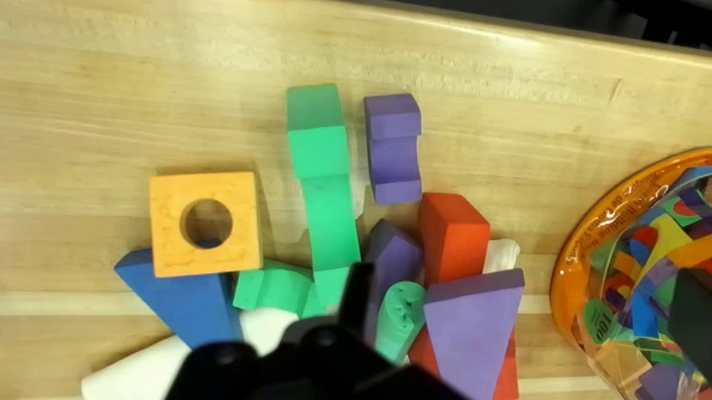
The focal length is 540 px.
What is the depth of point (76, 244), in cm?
42.8
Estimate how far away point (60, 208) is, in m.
0.409
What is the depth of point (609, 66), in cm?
44.1
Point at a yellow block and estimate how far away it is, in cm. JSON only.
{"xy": [176, 191], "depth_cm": 39.6}
